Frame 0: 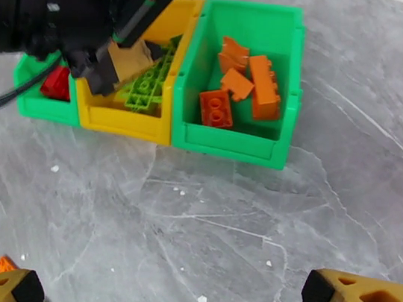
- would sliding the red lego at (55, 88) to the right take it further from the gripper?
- no
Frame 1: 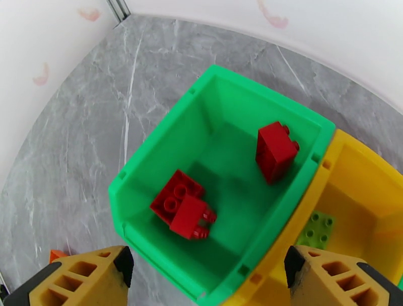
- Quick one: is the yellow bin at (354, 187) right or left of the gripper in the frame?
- right
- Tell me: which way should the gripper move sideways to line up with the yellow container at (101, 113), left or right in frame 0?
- left
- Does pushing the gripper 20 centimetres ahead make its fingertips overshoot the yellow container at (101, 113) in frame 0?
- no
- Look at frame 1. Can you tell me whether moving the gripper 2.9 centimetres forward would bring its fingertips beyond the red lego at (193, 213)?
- no
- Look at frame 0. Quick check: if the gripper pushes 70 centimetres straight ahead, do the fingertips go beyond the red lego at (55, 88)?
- yes
